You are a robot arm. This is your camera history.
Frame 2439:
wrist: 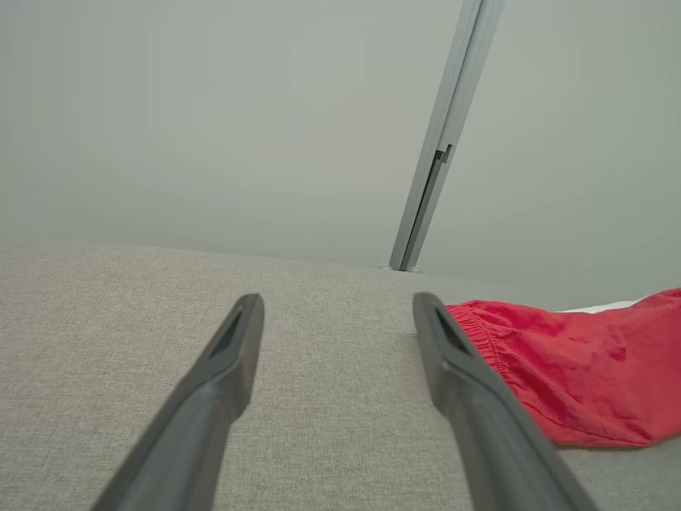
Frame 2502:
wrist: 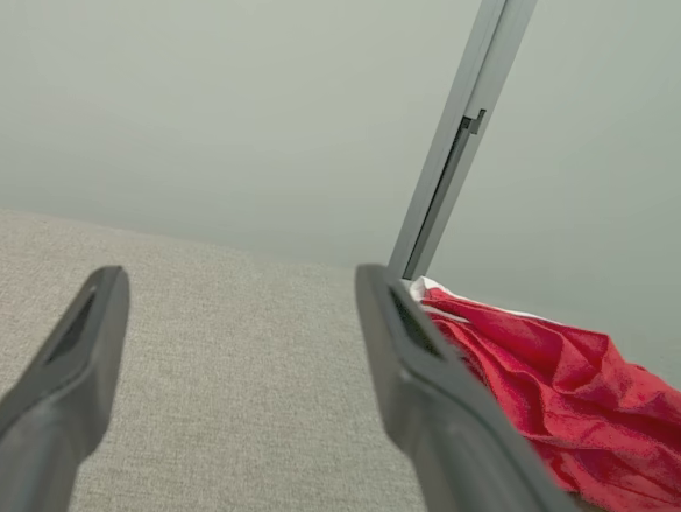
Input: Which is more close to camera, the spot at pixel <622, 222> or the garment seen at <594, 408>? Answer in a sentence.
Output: The garment seen at <594, 408> sits closer.
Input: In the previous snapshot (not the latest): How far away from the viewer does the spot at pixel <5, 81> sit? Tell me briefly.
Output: 54.9 cm.
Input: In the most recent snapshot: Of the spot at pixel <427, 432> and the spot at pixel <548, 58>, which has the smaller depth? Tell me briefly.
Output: Should be the spot at pixel <427, 432>.
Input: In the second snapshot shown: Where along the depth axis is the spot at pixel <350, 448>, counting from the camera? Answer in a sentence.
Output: Its depth is about 30.7 cm.
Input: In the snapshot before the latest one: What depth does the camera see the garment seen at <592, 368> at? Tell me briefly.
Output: Approximately 28.1 cm.
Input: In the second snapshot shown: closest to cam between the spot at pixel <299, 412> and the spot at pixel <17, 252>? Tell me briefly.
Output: the spot at pixel <299, 412>
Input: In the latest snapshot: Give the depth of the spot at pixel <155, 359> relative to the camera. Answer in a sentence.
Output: The depth is 32.4 cm.
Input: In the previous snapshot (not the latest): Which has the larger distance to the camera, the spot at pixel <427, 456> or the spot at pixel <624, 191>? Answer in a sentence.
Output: The spot at pixel <624, 191> sits farther back.
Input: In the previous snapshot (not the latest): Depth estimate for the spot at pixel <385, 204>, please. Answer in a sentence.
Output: It's roughly 74.4 cm from the lens.
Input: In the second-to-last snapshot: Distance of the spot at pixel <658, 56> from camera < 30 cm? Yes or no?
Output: no
